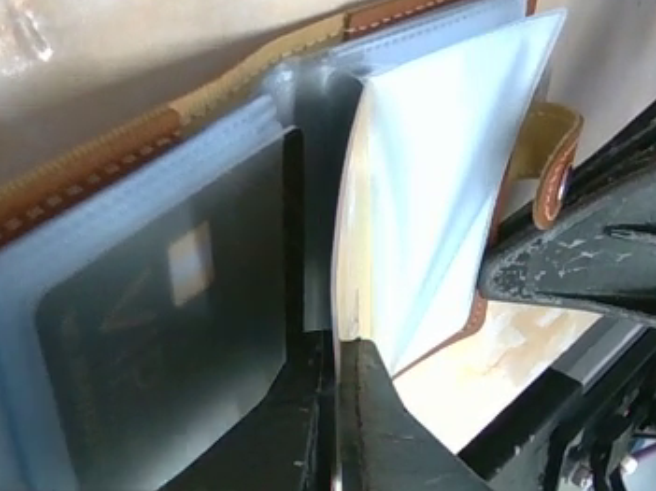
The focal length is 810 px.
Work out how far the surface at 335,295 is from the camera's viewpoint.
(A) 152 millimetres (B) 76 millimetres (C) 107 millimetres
A
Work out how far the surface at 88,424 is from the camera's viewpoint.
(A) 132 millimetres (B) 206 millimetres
A
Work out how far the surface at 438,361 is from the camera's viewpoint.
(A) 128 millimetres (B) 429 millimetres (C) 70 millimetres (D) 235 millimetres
D
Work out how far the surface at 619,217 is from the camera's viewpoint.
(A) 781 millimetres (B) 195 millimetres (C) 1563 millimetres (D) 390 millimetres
B
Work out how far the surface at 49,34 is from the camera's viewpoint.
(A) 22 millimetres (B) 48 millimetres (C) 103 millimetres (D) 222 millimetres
C
